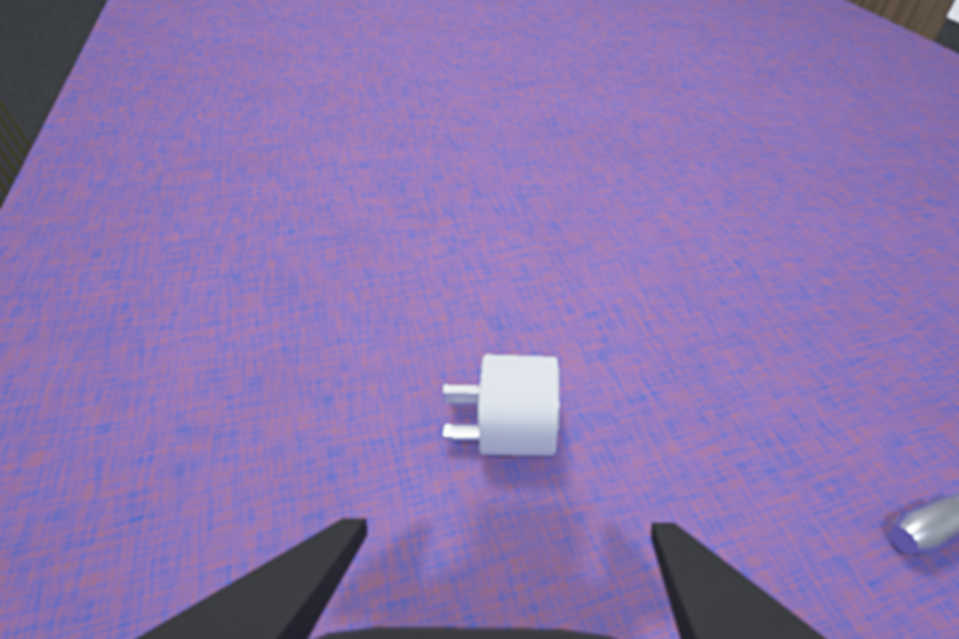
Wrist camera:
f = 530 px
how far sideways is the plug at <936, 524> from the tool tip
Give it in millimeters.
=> Right 183 millimeters.
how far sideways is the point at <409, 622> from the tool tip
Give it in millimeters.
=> Left 47 millimeters.
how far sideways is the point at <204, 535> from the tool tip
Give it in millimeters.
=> Left 141 millimeters.
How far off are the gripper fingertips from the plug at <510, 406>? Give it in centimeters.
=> 10.9 centimeters.
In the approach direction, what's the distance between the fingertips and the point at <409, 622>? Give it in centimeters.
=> 6.0 centimeters.
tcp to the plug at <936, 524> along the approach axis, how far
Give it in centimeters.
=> 9.0 centimeters.
